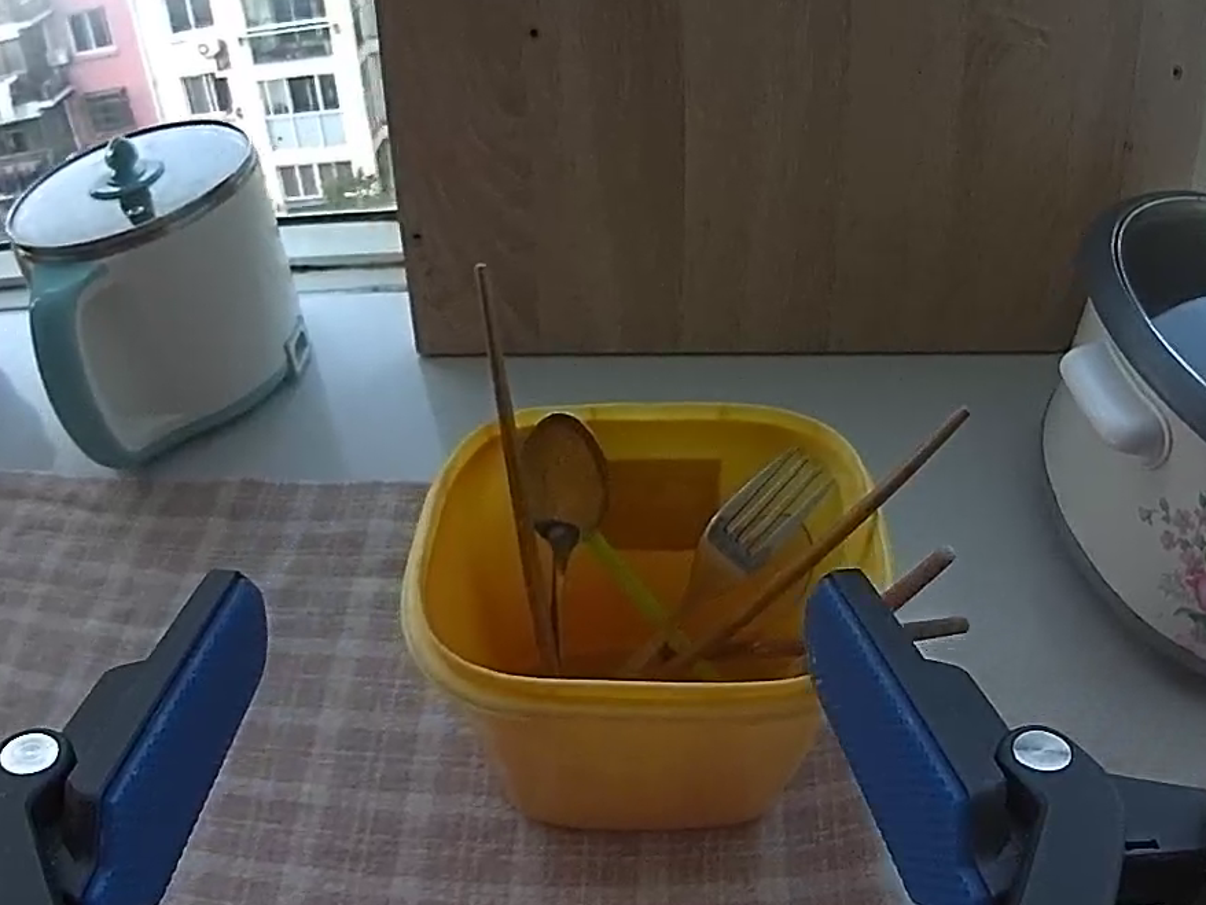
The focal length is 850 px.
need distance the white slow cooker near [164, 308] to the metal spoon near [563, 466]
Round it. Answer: about 27 cm
